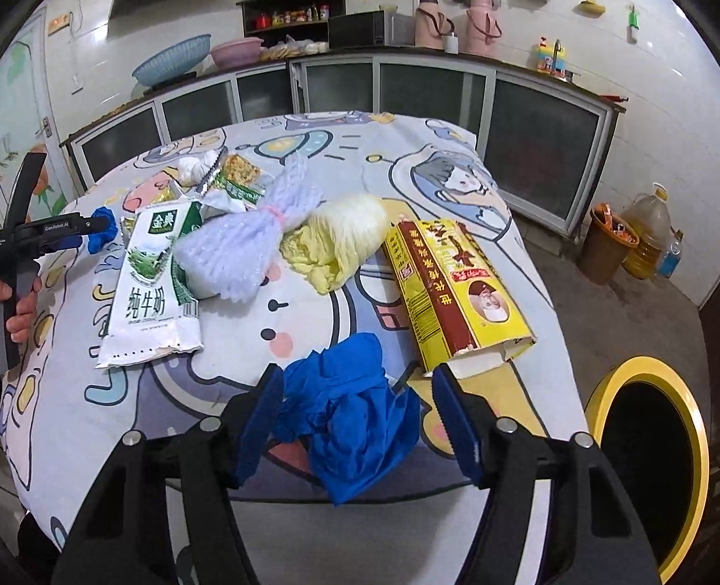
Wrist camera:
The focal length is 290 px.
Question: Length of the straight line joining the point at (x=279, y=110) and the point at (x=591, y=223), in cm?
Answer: About 187.3 cm apart.

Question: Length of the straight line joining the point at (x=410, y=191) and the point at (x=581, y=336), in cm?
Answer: About 90.8 cm apart.

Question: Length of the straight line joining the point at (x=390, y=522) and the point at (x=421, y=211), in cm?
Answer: About 24.8 cm apart.

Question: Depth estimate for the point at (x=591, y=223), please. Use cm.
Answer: 88.6 cm.

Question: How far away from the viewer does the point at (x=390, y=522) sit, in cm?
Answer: The depth is 9.3 cm.

